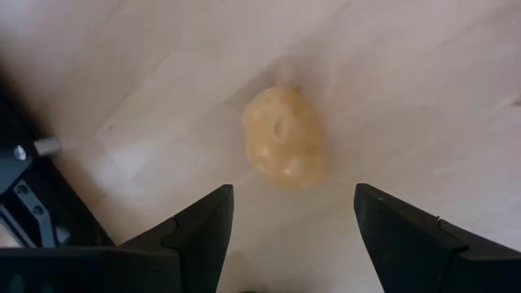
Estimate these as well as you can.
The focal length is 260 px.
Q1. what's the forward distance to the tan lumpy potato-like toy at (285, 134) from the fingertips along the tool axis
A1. Approx. 30 mm.

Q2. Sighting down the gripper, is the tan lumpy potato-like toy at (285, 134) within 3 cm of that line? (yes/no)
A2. Yes.

